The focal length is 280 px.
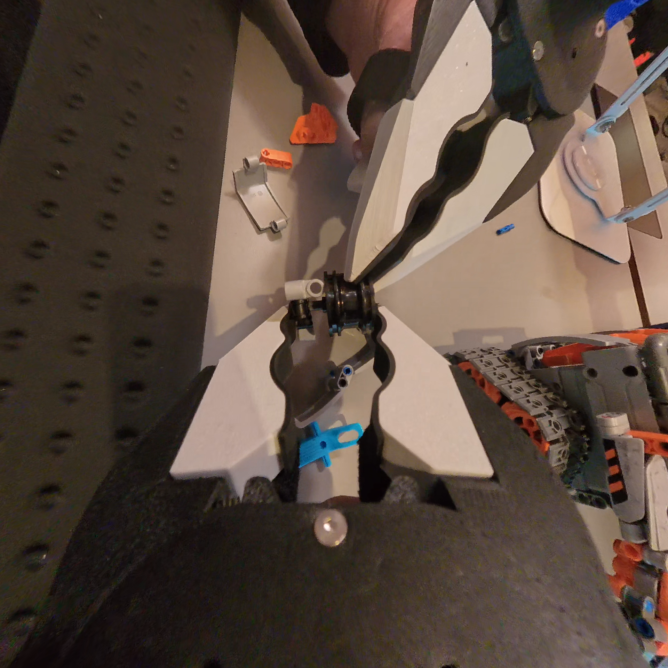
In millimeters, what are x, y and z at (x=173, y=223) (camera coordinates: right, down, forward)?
(-90, -62, 157)

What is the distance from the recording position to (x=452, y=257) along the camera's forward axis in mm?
257

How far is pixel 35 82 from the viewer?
0.472 feet

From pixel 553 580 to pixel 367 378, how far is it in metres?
0.16

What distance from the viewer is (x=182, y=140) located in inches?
6.60

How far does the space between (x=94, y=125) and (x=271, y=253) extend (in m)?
0.11

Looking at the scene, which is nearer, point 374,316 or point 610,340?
point 374,316

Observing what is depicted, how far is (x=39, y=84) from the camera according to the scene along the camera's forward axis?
14.5cm

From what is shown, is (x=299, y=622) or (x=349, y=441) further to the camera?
(x=349, y=441)

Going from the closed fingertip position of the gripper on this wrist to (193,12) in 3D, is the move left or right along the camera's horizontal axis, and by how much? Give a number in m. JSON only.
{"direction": "left", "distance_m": 0.094}

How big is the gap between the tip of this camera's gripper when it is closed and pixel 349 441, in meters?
0.08

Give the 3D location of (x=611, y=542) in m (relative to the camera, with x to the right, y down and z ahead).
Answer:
(0.253, 0.191, 0.256)

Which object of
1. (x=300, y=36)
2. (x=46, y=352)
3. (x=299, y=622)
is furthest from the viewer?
(x=300, y=36)

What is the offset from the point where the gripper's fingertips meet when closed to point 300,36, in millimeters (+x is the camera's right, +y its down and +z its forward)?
(-29, -242, 89)

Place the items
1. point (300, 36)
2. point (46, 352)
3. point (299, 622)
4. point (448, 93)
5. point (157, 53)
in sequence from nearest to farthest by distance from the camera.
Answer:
point (299, 622) < point (448, 93) < point (46, 352) < point (157, 53) < point (300, 36)

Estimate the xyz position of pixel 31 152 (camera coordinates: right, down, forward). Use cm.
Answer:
(-14.9, -8.9, 13.8)

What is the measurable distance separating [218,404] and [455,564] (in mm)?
64

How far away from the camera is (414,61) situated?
0.311ft

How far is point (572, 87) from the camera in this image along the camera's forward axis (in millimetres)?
123

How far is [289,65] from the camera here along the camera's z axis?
0.23 metres

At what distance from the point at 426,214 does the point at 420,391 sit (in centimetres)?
8.0

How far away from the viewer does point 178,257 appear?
15.5 cm

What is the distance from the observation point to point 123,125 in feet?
0.51

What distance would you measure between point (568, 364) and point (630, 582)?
11.1 cm

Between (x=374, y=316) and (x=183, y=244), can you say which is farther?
(x=183, y=244)

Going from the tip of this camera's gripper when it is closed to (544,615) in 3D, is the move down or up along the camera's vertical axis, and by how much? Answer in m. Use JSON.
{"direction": "down", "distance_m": 0.055}

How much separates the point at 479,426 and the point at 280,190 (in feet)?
0.66
